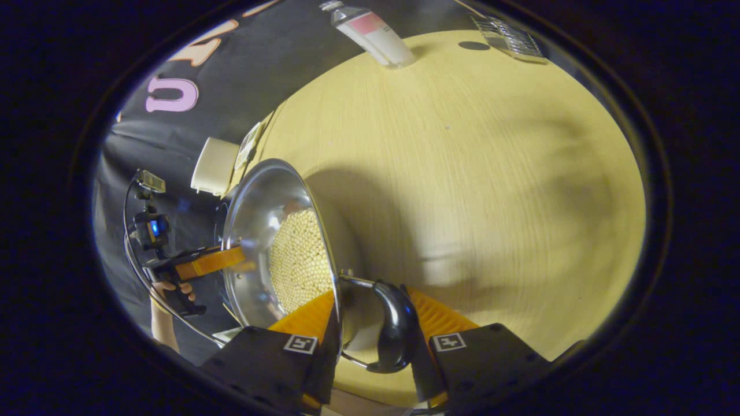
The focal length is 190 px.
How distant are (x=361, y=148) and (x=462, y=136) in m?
0.115

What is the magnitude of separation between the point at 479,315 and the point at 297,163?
1.072ft

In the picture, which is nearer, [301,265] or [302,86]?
[301,265]

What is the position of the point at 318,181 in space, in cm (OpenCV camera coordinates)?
(-6.9, -4.6, 23.7)

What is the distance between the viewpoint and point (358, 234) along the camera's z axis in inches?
7.36

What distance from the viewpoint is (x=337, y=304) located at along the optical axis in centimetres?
10.1

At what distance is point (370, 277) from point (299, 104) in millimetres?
428

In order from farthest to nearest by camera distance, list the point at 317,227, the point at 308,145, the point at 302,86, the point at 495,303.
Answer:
the point at 302,86 > the point at 308,145 > the point at 317,227 > the point at 495,303

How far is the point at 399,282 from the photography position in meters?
0.154

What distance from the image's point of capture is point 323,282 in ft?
0.632

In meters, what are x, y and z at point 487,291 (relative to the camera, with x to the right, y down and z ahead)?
(0.091, 0.070, 0.112)

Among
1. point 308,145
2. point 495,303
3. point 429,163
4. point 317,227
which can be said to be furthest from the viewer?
point 308,145

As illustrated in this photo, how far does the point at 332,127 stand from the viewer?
248mm

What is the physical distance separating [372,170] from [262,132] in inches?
18.37

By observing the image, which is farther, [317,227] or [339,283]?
[317,227]

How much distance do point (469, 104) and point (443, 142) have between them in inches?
2.44

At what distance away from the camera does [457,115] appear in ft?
0.482

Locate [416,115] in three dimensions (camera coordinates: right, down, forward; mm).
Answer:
(50, -119, 173)

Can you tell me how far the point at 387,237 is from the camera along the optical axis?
0.556 ft

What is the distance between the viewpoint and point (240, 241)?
0.811ft

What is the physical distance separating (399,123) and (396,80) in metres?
0.103

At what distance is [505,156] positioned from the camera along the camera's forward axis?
119 millimetres

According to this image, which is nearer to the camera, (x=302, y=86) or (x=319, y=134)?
(x=319, y=134)
